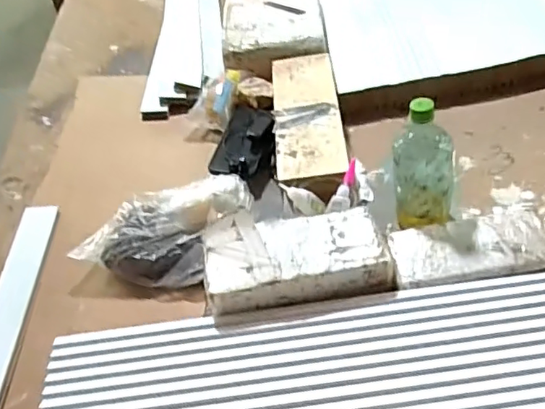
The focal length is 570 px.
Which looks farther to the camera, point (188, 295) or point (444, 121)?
point (444, 121)

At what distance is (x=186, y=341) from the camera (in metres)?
0.683

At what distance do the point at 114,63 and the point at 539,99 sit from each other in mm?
912

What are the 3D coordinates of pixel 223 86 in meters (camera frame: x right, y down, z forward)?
(-0.091, -0.224, 1.102)

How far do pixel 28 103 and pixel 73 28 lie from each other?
1.219 ft

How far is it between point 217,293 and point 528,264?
1.259 feet

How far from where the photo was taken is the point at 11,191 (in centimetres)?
98.3

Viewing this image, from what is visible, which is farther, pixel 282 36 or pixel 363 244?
pixel 282 36

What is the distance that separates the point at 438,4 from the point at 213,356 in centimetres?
90.3

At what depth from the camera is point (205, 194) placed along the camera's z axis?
84.6 centimetres

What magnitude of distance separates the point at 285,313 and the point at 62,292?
344mm

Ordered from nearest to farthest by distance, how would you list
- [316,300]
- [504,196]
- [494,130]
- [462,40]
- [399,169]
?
[316,300], [399,169], [504,196], [494,130], [462,40]

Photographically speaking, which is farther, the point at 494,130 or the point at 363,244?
the point at 494,130

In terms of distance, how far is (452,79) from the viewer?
103.5 centimetres

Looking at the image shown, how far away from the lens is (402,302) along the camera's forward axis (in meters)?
0.684

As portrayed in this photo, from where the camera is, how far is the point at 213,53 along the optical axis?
124.2cm

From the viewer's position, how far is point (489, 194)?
0.867 meters

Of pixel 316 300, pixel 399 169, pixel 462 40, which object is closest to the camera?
pixel 316 300

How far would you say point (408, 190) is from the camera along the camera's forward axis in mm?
758

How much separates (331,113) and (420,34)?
1.052 ft

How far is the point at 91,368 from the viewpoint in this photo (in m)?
0.675

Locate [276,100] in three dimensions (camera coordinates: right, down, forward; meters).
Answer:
(0.008, -0.183, 1.005)

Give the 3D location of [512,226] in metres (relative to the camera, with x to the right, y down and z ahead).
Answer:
(0.315, 0.029, 0.719)
